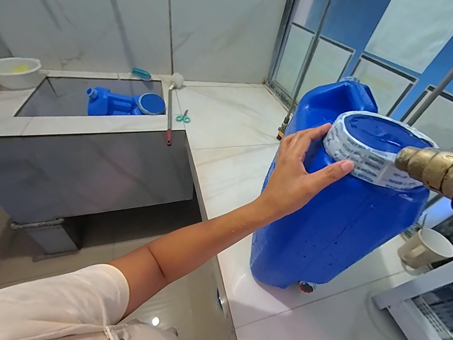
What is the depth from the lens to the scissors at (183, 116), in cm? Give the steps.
Edge pixels: (175, 118), (190, 118)
Actual span parallel to the image plane ≈ 7.2 cm
Span in the image = 190 - 175 = 15 px
Focal length ≈ 200 px
Distance from the camera = focal length * actual span / span in the image = 200 * 7.2 / 15 = 96.0 cm
